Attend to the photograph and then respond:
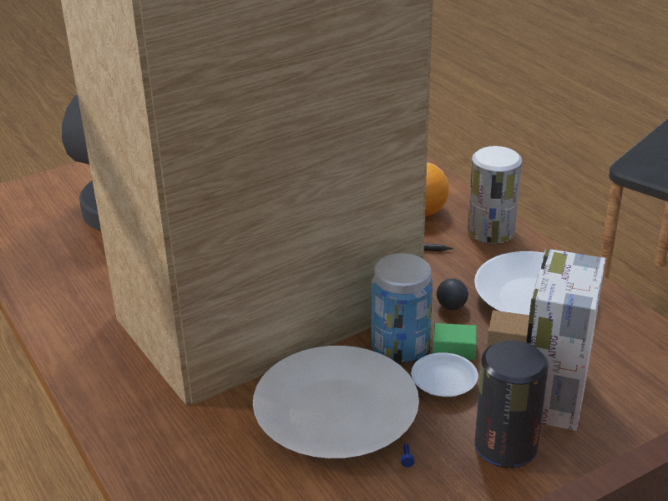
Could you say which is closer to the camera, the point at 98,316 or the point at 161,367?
the point at 161,367

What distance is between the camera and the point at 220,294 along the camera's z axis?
1.074 metres

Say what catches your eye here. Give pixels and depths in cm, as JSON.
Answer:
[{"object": "box", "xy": [565, 329], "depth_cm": 101.5}, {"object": "bolt", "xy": [407, 457], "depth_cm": 103.5}]

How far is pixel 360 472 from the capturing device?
3.405ft

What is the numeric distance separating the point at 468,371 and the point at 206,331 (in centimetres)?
30.4

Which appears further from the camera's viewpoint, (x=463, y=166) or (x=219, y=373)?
(x=463, y=166)

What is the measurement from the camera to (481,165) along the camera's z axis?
1330 millimetres

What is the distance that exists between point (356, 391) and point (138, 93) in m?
0.423

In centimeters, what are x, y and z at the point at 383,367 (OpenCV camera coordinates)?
(5.7, 13.4, 114.9)

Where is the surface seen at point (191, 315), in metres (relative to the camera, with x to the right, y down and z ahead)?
(-0.151, 0.069, 1.065)

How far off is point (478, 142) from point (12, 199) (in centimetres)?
210.6

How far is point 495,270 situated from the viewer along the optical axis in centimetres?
130.9

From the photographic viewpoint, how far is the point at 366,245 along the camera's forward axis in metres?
1.168

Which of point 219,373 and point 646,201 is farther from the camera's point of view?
point 646,201

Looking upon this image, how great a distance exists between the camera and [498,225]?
53.84 inches

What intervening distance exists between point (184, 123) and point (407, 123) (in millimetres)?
277

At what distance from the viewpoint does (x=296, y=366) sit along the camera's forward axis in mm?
1156

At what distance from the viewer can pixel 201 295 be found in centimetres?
106.0
